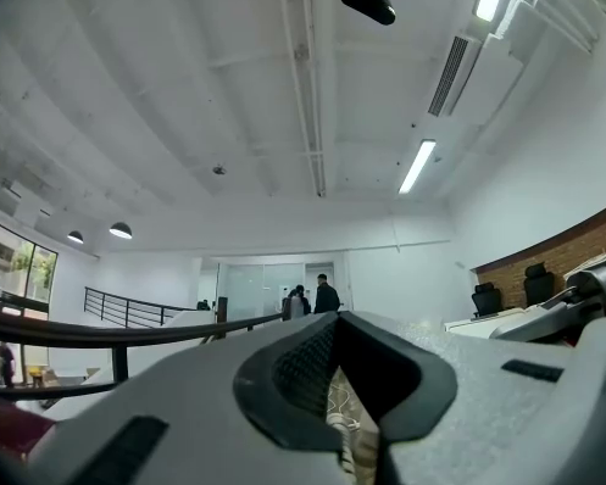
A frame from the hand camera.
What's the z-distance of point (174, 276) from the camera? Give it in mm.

Approximately 3256 mm.

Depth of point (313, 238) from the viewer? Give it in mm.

Approximately 2916 mm.

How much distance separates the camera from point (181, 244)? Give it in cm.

Approximately 326.9 cm.

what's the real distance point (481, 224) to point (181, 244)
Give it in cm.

Approximately 509.6 cm.

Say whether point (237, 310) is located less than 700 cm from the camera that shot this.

Yes.

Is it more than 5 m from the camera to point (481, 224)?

No.

